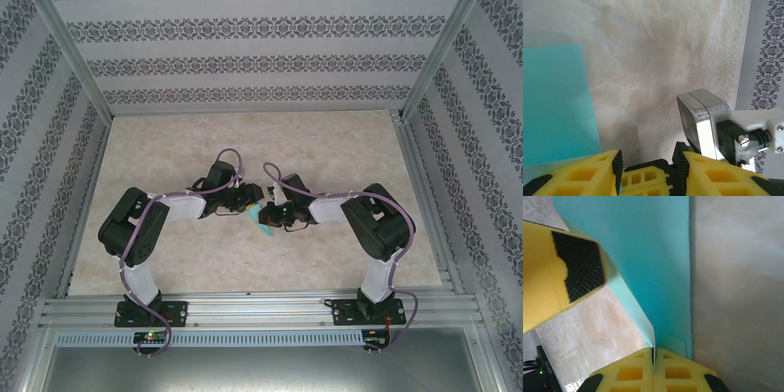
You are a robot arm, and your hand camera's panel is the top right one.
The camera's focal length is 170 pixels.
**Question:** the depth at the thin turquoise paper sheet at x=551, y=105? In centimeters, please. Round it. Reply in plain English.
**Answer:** The distance between the camera and the thin turquoise paper sheet at x=551, y=105 comes out to 10 centimeters.

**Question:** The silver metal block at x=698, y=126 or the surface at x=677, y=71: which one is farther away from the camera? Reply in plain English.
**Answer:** Between the silver metal block at x=698, y=126 and the surface at x=677, y=71, the one lying at greater depth is the surface at x=677, y=71.

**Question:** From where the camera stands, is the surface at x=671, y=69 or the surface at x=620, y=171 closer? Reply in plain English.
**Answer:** Checking the surface at x=671, y=69 against the surface at x=620, y=171, the one with less depth is the surface at x=620, y=171.

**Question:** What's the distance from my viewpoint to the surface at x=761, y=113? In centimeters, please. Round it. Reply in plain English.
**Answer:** From the viewpoint of this photo, the surface at x=761, y=113 is 10 centimeters away.

